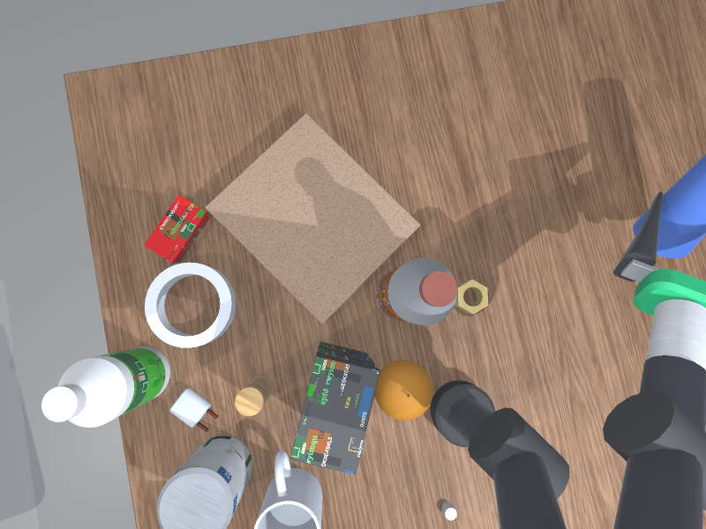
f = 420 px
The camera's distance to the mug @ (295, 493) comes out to four hundred fifty-one millimetres.
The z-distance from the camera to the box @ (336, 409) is three hundred seventy-nine millimetres.
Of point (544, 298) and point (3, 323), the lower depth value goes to point (544, 298).
